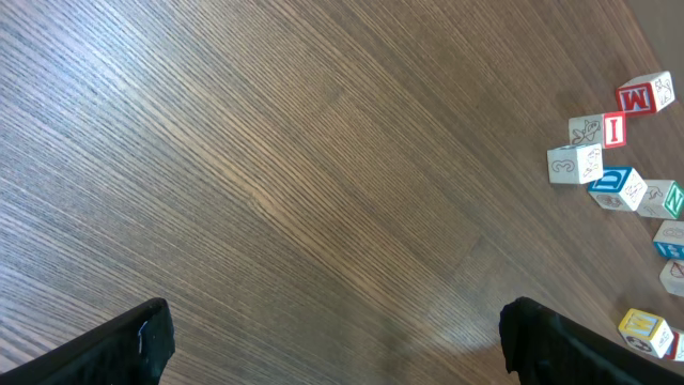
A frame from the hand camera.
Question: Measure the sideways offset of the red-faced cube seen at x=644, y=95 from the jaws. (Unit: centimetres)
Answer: For the red-faced cube seen at x=644, y=95: 28.2 cm to the right.

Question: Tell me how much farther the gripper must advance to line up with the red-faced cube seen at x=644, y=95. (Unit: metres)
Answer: That'd be 0.260 m.

